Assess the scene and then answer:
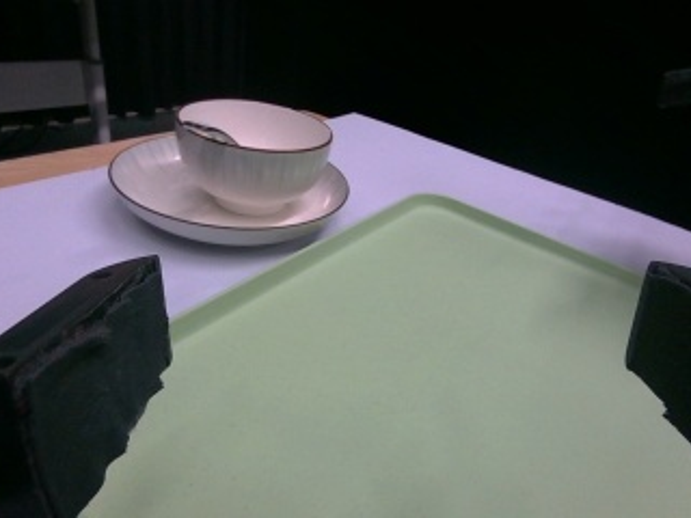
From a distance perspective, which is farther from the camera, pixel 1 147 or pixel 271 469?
pixel 1 147

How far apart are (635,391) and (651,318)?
226 mm

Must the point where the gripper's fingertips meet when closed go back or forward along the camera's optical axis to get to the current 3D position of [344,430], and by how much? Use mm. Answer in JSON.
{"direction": "forward", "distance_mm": 102}

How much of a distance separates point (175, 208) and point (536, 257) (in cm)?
29.4

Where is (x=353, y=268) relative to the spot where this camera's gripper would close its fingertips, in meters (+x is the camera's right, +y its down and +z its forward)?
(-0.006, 0.005, 0.222)

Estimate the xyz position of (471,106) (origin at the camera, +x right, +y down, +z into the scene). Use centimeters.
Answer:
(30.1, -36.3, 110.9)

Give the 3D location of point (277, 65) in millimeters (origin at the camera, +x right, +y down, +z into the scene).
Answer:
(-218, -621, 1508)

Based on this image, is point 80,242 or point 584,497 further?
point 80,242

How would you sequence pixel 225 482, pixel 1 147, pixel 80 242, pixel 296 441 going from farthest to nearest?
pixel 1 147 → pixel 80 242 → pixel 296 441 → pixel 225 482

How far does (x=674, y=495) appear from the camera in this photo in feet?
0.695

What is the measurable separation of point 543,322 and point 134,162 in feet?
1.087

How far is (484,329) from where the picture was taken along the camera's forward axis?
0.297m

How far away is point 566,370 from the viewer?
275 mm

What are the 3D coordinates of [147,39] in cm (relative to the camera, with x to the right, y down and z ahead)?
(-91.6, -101.7, 218.0)

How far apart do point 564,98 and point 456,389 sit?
902 millimetres

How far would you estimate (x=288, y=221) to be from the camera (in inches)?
14.44

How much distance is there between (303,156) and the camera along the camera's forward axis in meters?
0.322

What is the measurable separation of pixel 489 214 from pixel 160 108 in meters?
2.358

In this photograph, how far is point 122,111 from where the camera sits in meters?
2.259

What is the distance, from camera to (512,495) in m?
0.199

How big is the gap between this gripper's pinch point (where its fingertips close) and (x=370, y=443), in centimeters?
12.8

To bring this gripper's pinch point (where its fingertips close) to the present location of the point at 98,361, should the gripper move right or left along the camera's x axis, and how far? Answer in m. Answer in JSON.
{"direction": "left", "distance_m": 0.048}

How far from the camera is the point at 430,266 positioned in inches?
13.89

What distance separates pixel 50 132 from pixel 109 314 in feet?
7.747

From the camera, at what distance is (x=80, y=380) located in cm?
6.5

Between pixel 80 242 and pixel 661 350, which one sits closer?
pixel 661 350

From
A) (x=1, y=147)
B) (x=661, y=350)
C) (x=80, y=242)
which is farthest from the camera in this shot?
(x=1, y=147)
